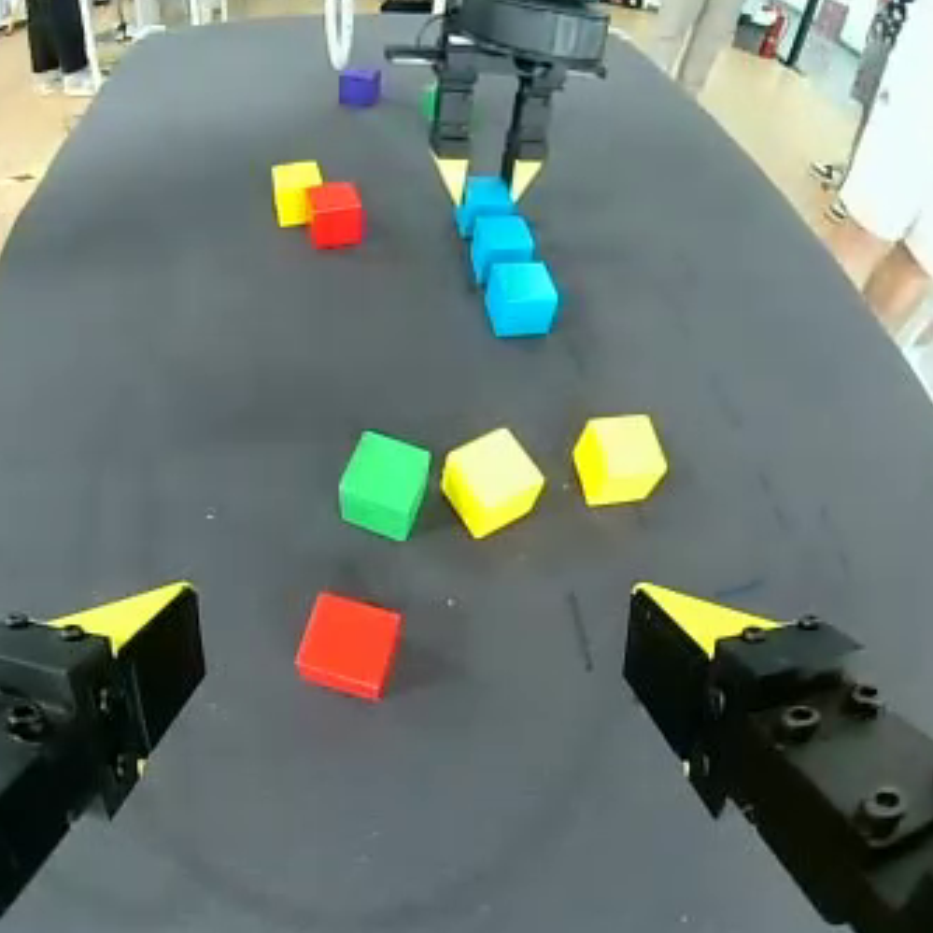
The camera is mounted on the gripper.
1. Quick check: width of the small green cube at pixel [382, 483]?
1.3in wide.
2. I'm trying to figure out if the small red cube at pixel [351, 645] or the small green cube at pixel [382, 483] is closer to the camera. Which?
Going with the small red cube.
